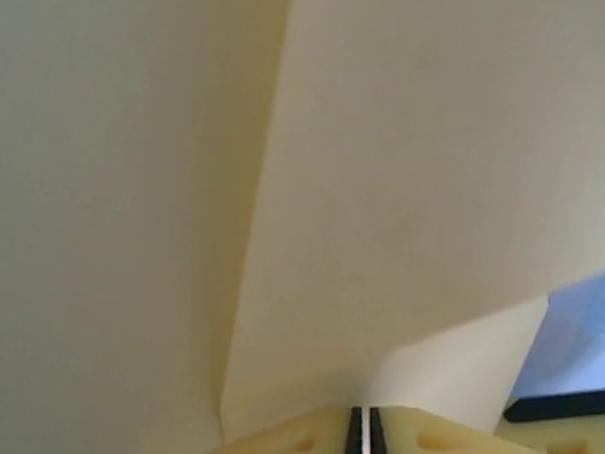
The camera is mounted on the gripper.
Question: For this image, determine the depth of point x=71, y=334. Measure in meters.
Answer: 0.064

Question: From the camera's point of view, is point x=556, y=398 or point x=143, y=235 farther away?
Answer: point x=556, y=398

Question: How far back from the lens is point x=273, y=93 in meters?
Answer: 0.069

